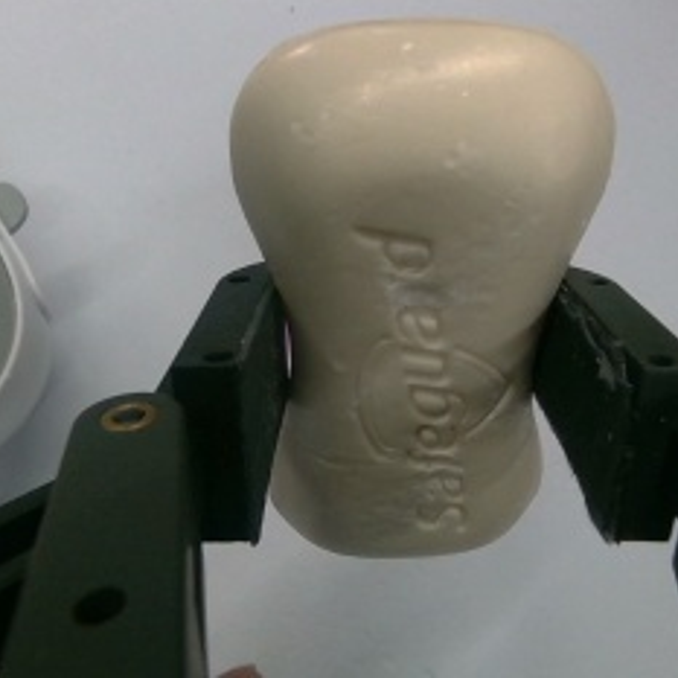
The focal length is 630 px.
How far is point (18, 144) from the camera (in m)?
0.262
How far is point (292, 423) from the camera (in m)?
0.103
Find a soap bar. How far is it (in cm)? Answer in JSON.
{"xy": [420, 129], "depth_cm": 7.9}
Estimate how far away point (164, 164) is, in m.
0.264
